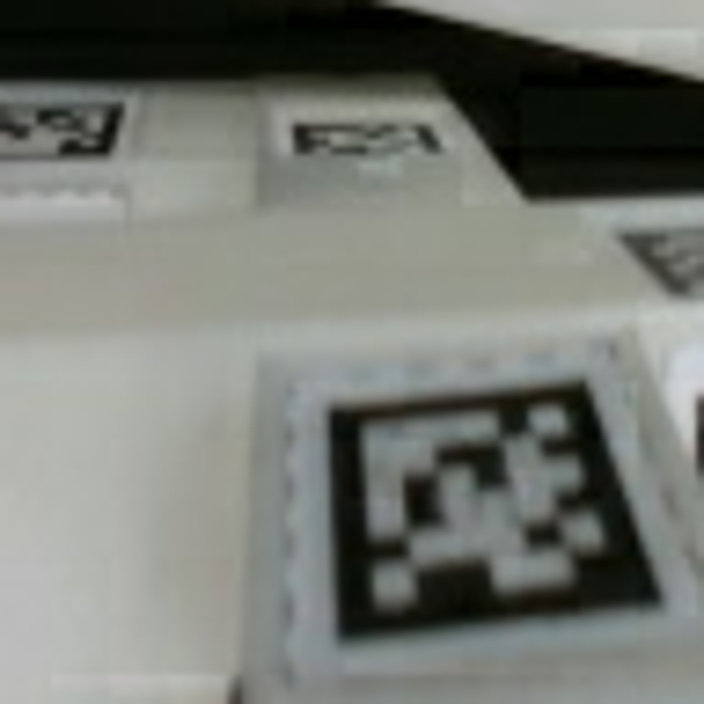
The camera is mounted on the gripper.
**Question:** Compute the depth of the point at column 407, row 282 in camera coordinates. A rough figure will do. Answer in a sentence.
**Answer:** Along the camera's viewing axis, the point at column 407, row 282 is 0.11 meters out.

**Question:** Would the point at column 121, row 91 be farther from the viewpoint than the point at column 84, row 429? Return a boolean.
**Answer:** True

**Question:** Please tell me the depth of the point at column 465, row 319 as seen from the camera. A rough figure will do. Answer in a sentence.
**Answer:** In camera coordinates, the point at column 465, row 319 has a depth of 0.10 meters.

**Question:** From the camera, how far is the point at column 289, row 62? A rough figure will do. Answer in a sentence.
**Answer:** The distance between the lens and the point at column 289, row 62 is 0.19 meters.

**Question:** Give me the range from the camera to the point at column 194, row 18. A rough figure will do. Answer in a sentence.
**Answer:** The point at column 194, row 18 appears at a camera distance of 0.19 meters.

**Question:** Guess how far the point at column 194, row 414 is from the lens. A rough figure will do. Answer in a sentence.
**Answer:** The distance between the lens and the point at column 194, row 414 is 0.10 meters.

**Question:** Measure how far the point at column 84, row 429 and the point at column 194, row 414 are from each other. A rough figure will do. Answer in a sentence.
**Answer:** The point at column 84, row 429 and the point at column 194, row 414 sit about 0.01 meters from each other.

